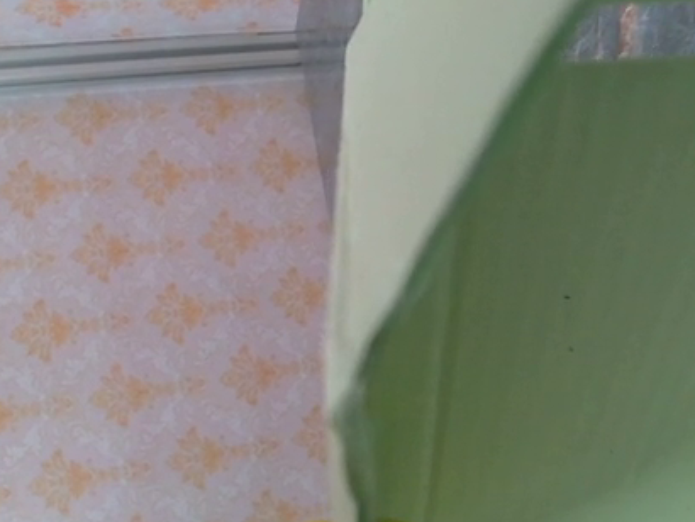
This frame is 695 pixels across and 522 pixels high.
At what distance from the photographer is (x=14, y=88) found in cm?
67.1

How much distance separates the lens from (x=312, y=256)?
694 mm

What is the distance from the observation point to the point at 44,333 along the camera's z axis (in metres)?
0.63

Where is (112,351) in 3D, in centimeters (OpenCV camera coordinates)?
(-22.7, 8.8, 63.9)

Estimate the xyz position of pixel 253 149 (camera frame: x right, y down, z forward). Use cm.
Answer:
(-9.9, -11.6, 71.0)

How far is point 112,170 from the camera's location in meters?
0.68

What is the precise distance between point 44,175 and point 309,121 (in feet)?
0.90

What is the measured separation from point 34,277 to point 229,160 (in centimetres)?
22.4

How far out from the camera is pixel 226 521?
62.0cm

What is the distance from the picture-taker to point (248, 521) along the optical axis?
0.62 m

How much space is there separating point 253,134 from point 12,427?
37.2 cm

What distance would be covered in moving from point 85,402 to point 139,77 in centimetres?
33.0

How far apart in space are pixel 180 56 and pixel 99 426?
378 mm

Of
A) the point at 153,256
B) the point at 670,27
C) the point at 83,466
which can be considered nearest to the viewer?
the point at 670,27

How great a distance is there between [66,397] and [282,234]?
262mm

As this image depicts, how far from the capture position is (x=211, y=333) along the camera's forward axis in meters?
0.66

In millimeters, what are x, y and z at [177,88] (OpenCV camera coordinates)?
(-178, -179, 709)

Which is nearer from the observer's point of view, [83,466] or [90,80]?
[83,466]

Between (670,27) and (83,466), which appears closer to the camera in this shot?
(670,27)

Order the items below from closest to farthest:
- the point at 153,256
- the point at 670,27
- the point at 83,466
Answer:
the point at 670,27 < the point at 83,466 < the point at 153,256

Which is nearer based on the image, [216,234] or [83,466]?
[83,466]

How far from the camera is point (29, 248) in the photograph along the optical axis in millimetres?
647

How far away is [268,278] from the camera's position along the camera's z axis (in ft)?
2.24
